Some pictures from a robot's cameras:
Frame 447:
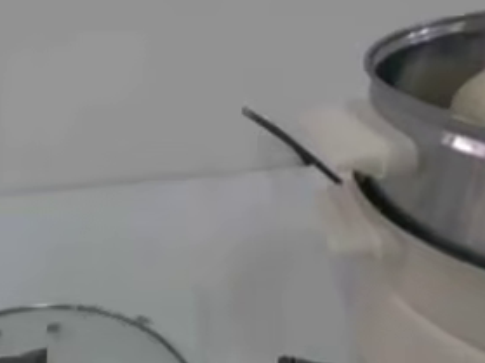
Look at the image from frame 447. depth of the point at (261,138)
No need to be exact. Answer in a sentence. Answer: It's about 74 cm away.
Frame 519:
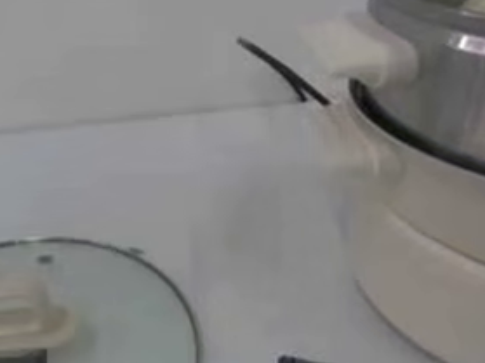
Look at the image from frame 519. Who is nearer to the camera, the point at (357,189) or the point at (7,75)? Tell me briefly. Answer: The point at (357,189), it seems.
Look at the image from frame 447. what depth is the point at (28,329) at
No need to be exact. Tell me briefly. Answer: 48 cm.
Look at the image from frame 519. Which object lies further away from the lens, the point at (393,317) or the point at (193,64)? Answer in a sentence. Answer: That's the point at (193,64).
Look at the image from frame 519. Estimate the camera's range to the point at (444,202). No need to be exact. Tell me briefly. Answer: About 34 cm from the camera.
